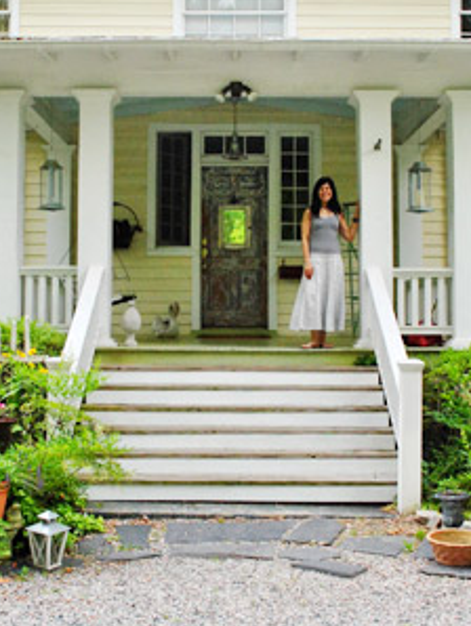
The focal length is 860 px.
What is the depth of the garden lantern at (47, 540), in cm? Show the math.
Opposite edges: (47, 510), (47, 571)
Actual span ~ 33.2 cm
Apparent span = 571 - 510 = 61 px
Distance = focal length * actual span / apparent span = 860 * 33.2 / 61 = 468.1 cm
